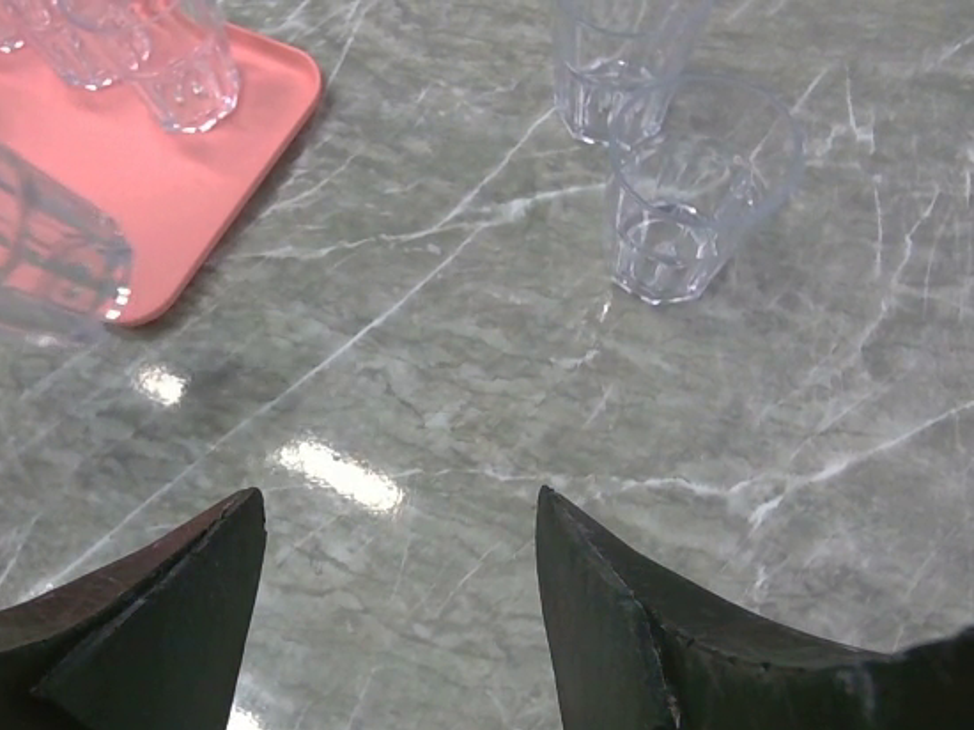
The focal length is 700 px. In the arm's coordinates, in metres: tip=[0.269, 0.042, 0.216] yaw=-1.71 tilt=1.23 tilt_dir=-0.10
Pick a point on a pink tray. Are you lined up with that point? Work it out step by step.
Pink tray: pixel (172, 190)
Going straight down, the gripper lands at: (462, 602)
Offset right in the picture ≈ -0.180 m
Offset up in the picture ≈ 0.255 m
Picture right, in the arm's axes = (cos(yaw), sin(yaw)) = (cos(-1.71), sin(-1.71)) = (-0.139, -0.990)
Picture up, in the arm's axes = (-sin(yaw), cos(yaw)) = (0.990, -0.139)
Move = offset right · picture right + offset up · picture up = -0.180 · (-0.139, -0.990) + 0.255 · (0.990, -0.139) = (0.277, 0.143) m
New position = tip + move = (0.269, 0.042) + (0.277, 0.143) = (0.546, 0.185) m
Length of the move = √(0.277² + 0.143²) = 0.312 m
Lined up (within 0.02 m)? 0.312 ≥ 0.02, so no
